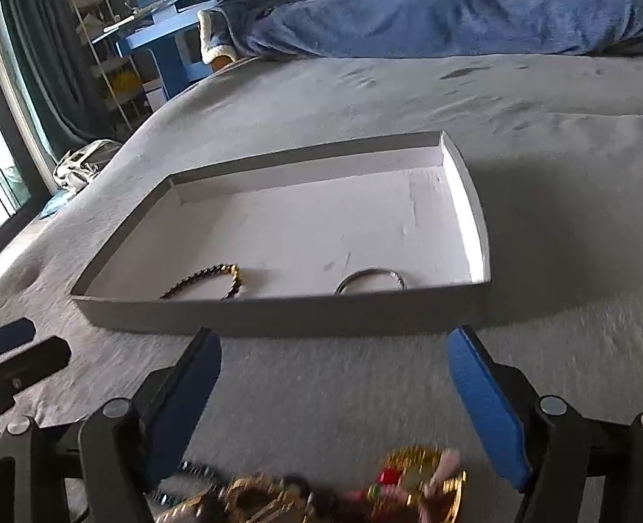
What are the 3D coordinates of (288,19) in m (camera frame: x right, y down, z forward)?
(-0.101, -0.697, 0.907)

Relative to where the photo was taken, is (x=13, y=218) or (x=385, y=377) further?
(x=13, y=218)

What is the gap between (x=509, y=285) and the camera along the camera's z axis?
0.205 metres

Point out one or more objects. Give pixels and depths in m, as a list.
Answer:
- bed (607, 206): 0.230 m

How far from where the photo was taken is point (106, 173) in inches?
21.50

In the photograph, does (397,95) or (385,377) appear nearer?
(385,377)

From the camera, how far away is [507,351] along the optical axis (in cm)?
17.2

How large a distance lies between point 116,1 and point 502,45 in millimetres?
2171

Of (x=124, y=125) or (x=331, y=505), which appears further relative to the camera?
(x=124, y=125)

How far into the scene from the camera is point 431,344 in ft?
0.623

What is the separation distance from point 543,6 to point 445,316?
93.1 cm

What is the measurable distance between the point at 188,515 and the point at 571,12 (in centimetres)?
106.7

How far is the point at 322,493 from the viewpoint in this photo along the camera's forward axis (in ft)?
0.439

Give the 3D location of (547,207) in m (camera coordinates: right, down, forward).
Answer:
(0.177, -0.040, 0.250)

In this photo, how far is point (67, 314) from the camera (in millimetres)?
288

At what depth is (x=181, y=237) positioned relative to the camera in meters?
0.338

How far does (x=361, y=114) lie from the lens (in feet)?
1.607

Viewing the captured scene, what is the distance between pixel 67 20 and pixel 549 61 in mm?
2276
